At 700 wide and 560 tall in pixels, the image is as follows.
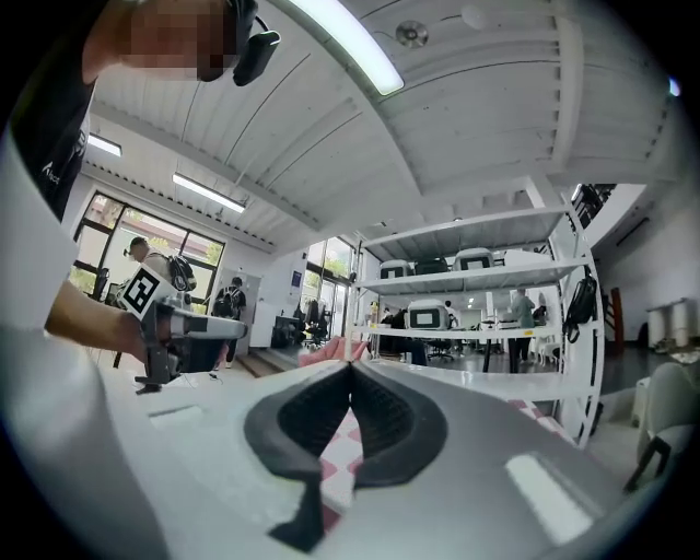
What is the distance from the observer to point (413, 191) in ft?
6.455

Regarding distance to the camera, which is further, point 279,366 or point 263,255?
point 263,255

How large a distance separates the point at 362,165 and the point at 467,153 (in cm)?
132.4

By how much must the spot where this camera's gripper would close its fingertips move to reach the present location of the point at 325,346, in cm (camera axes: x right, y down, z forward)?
(-36.5, 92.2, 221.7)

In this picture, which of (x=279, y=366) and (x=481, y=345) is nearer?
(x=279, y=366)

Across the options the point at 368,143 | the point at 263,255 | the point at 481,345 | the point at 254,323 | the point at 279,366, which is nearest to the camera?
the point at 368,143

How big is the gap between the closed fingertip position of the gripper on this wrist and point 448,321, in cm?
142.4

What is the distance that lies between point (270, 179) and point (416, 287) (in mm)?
2521

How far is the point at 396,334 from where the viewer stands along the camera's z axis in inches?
48.88

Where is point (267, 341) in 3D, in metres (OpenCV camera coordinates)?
(-2.022, 1.502, 3.638)

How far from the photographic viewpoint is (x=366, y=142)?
157.2 centimetres

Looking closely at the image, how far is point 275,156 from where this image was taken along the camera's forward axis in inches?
69.75

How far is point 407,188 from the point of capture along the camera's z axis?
2.178 meters

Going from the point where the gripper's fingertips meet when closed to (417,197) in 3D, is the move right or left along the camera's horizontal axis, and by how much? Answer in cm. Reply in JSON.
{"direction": "right", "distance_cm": 93.0}

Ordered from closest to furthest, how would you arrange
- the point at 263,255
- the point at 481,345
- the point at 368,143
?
the point at 368,143, the point at 263,255, the point at 481,345

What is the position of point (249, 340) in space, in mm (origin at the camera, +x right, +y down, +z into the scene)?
(-2290, 1380, 3301)

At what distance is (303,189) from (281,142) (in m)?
0.836

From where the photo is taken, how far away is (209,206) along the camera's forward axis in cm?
269.5

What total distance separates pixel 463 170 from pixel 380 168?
43.74 inches

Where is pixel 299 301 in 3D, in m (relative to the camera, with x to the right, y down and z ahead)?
(-1.594, 0.658, 4.966)

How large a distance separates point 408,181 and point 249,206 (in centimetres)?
284.6

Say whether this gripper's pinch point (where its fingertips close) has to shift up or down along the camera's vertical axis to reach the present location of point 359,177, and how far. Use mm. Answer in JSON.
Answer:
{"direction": "up", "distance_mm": 1488}

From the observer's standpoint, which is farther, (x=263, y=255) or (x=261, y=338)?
(x=263, y=255)

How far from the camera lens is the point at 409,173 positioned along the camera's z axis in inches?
66.71

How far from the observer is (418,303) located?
1.308 meters

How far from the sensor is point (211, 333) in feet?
0.579

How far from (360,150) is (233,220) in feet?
10.552
